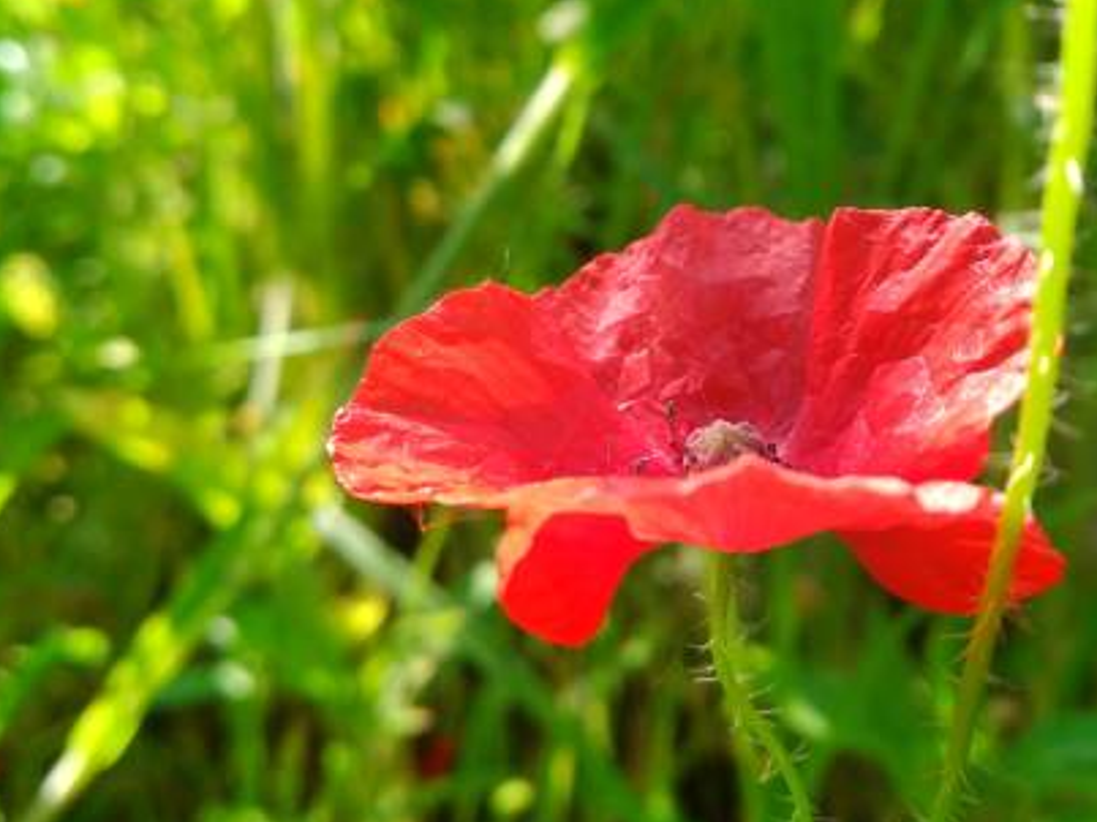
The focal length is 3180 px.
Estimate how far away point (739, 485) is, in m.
0.275
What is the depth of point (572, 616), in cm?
30.0
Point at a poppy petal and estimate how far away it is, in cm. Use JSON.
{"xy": [749, 518], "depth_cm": 27.9}
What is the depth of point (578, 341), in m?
0.328
